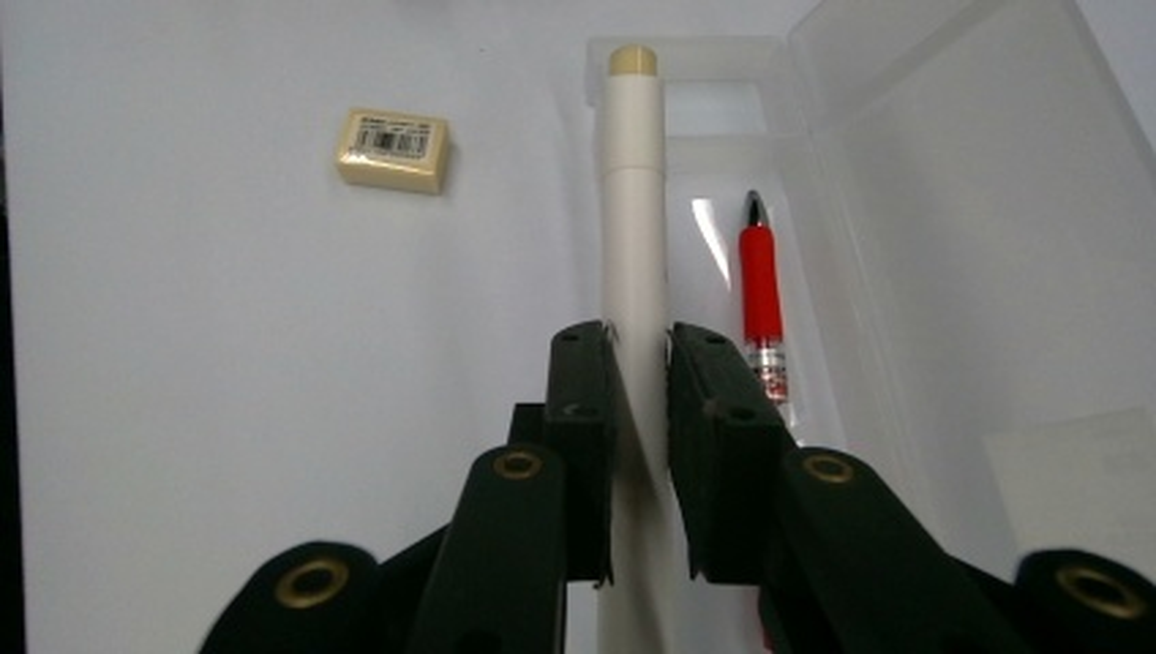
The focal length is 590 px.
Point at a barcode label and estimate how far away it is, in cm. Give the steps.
Position in the image: (396, 140)
Endpoints: (356, 136), (430, 141)
Size in pixels = √((430 − 356)² + (141 − 136)²) = 74 px
Actual size ≈ 2.4 cm
Distance = focal length × actual size / size in pixels = 590 × 2.4 / 74 = 19.1 cm
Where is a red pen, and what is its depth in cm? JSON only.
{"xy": [756, 238], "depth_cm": 19.3}
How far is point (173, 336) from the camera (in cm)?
17.7
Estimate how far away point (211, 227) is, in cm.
19.0
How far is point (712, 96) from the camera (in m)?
0.23
